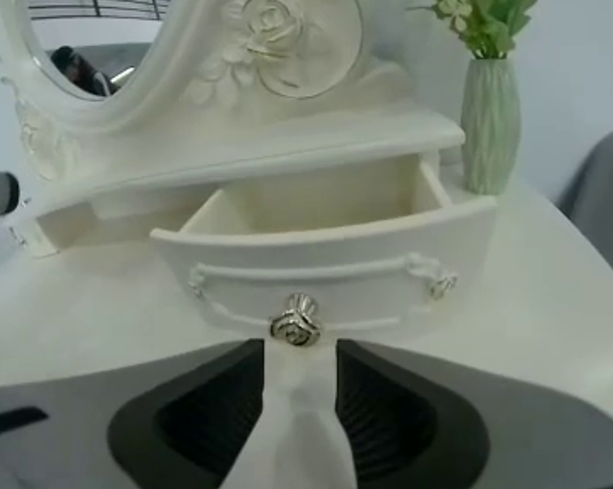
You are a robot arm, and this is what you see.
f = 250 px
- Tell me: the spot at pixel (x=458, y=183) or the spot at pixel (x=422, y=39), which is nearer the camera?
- The spot at pixel (x=422, y=39)
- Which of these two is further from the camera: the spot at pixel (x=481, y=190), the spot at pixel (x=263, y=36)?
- The spot at pixel (x=481, y=190)
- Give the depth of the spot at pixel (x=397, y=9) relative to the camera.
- Around 16.8 cm
